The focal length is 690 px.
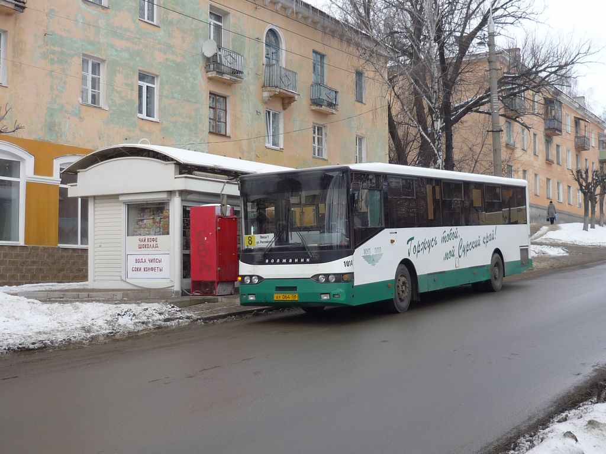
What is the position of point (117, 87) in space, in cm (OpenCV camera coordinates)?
(-615, -462, 2297)

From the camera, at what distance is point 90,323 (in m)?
11.6

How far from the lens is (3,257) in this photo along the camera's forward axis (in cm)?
1956

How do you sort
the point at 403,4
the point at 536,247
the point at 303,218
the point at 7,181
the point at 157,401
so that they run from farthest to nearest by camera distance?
1. the point at 536,247
2. the point at 403,4
3. the point at 7,181
4. the point at 303,218
5. the point at 157,401

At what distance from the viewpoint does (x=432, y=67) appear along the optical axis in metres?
26.0

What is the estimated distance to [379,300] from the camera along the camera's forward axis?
12906mm

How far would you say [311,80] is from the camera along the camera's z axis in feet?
106

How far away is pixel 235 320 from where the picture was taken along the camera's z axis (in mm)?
13305

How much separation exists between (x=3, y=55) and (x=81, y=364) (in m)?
14.0

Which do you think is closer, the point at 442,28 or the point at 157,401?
the point at 157,401

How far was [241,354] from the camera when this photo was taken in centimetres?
913

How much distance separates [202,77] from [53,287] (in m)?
10.6

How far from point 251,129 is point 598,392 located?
2328cm

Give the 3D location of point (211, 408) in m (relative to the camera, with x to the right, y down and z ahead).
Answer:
(-0.82, 1.64, 6.25)

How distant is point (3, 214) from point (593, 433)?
18534 mm

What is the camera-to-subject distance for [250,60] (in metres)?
28.6

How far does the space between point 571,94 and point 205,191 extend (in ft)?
70.8

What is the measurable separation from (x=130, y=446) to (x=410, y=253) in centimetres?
935

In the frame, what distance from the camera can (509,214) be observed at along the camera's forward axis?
18625 millimetres

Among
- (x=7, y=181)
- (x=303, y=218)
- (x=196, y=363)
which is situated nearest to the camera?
(x=196, y=363)

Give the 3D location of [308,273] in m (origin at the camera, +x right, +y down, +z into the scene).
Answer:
(0.09, 0.82, 12.04)

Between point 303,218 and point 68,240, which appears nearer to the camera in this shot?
point 303,218

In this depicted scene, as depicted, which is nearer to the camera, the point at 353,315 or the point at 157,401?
the point at 157,401
